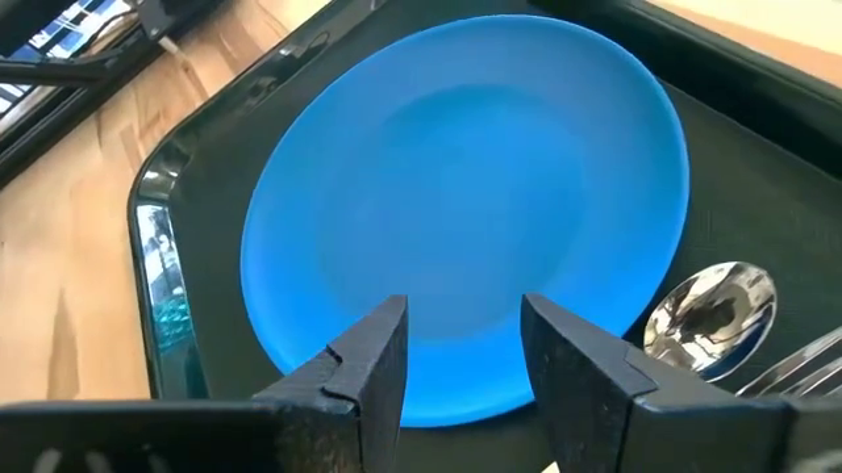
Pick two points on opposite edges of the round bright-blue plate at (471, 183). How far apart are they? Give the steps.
True span ~ 24.1 cm
Opposite edges: (270, 358), (654, 79)
Span in pixels = sqrt((654 - 270)**2 + (358 - 79)**2) = 475 px
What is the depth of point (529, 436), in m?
0.18
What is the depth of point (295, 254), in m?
0.26
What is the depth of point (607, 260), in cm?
19.2
